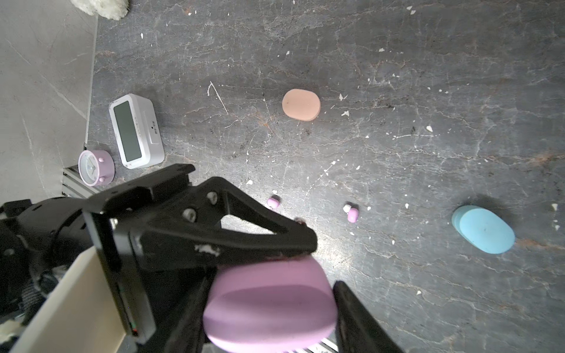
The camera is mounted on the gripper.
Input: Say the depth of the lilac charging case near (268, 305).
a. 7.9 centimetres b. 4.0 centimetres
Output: a.
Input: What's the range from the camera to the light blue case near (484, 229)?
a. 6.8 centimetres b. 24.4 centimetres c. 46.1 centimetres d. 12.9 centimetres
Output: b.
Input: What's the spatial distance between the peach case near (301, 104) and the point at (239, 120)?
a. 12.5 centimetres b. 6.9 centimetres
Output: a.
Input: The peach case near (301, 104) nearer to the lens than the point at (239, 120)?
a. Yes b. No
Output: a.
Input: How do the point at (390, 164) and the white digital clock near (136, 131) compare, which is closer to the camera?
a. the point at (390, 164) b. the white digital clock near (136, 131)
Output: a.
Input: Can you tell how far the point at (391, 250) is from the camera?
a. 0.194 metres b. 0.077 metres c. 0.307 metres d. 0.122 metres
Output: c.
